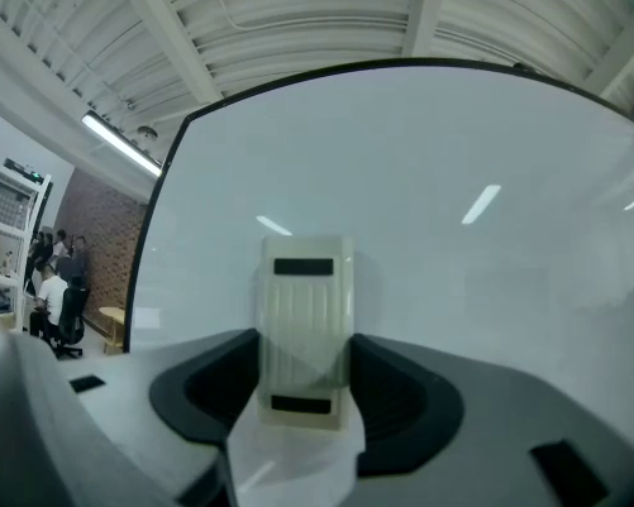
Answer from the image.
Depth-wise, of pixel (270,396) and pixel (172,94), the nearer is pixel (270,396).
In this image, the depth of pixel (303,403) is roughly 9.1 centimeters.
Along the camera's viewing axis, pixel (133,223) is 251.0 centimeters out.
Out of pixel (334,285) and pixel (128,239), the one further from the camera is pixel (128,239).
